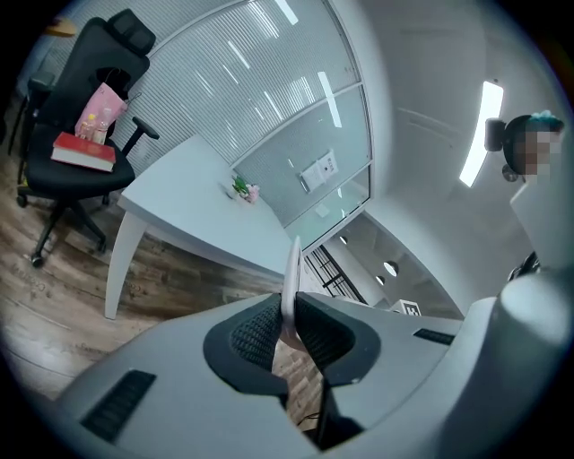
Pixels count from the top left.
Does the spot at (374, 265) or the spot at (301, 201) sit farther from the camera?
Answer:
the spot at (374, 265)
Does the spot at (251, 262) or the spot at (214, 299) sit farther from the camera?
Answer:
the spot at (214, 299)
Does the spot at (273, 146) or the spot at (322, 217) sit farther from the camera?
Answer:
the spot at (322, 217)
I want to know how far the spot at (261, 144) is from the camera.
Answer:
42.2 in
